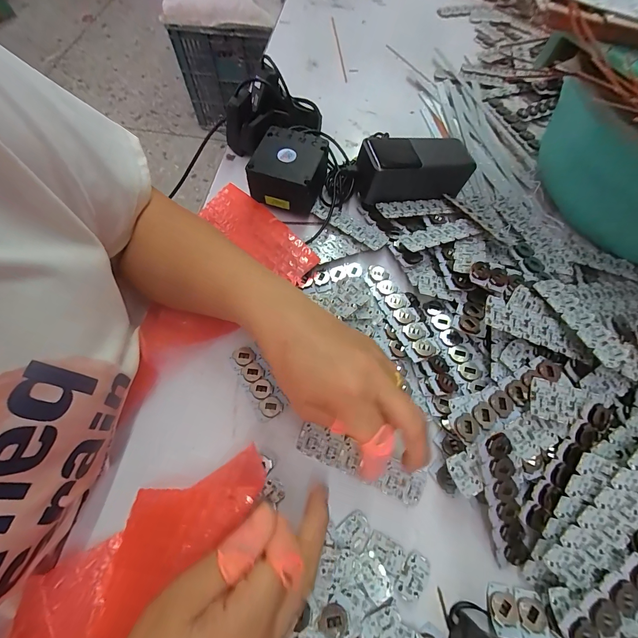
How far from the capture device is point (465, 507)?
263 millimetres

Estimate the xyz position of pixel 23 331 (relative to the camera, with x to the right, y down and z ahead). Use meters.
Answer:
(-0.155, 0.006, 0.168)

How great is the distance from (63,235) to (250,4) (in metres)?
1.336

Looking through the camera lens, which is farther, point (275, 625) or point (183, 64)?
point (183, 64)

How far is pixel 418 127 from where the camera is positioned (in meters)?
0.464

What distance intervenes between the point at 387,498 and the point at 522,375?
0.152 m

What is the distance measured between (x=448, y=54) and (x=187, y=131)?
1369 millimetres

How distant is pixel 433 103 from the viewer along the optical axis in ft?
1.527

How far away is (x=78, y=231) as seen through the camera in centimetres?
21.9

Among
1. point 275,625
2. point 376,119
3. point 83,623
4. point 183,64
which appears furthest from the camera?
point 183,64

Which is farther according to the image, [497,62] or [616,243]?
[497,62]

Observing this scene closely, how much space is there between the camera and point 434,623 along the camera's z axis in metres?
0.230

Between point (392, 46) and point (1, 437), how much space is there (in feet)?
2.281

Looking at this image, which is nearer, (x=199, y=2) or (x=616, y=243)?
(x=616, y=243)

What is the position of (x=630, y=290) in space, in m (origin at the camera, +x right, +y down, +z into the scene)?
(0.328, -0.030, 0.337)

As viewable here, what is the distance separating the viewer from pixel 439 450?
27.8 centimetres

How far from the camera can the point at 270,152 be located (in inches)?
13.58

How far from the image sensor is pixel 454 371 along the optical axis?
29.7 cm

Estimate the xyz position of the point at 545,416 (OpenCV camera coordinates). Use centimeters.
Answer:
(17.2, 7.4, 24.3)

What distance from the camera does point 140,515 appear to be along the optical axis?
244 millimetres

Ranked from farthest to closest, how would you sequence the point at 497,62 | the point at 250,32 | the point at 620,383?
1. the point at 250,32
2. the point at 497,62
3. the point at 620,383

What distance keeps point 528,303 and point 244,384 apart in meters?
0.268

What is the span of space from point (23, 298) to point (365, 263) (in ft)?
0.923
